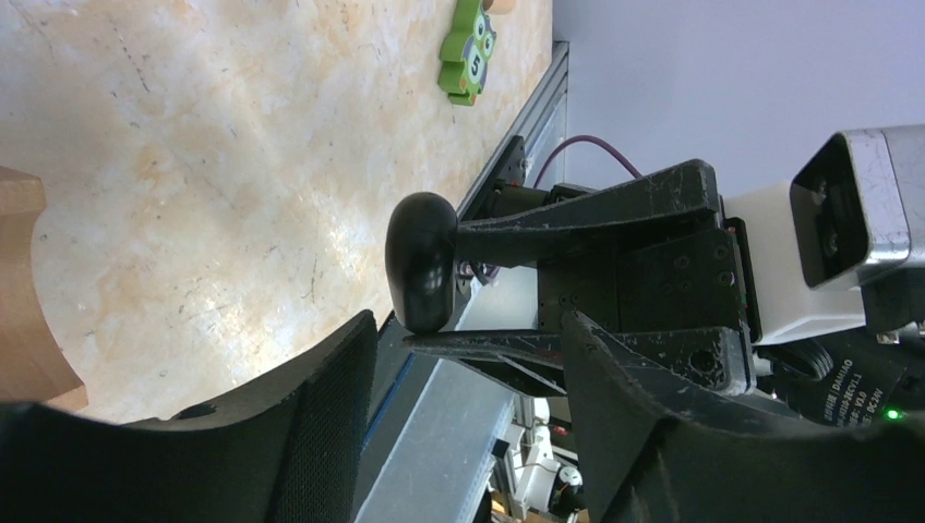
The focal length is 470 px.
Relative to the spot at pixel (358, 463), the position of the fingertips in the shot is higher.
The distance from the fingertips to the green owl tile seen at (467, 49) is 27.4 cm.
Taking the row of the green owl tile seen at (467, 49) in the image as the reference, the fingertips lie below it.
